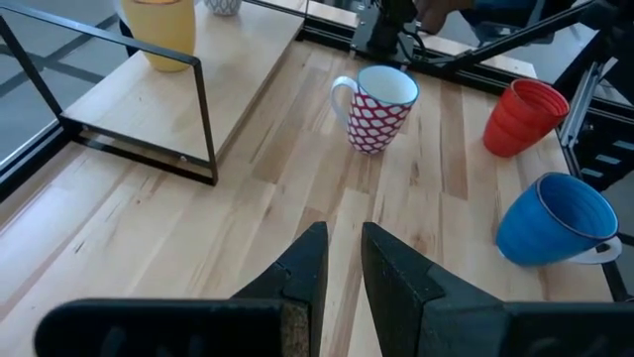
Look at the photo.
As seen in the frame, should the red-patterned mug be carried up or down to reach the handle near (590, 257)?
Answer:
down
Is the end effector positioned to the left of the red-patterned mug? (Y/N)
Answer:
Y
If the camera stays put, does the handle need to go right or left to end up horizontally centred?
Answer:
left
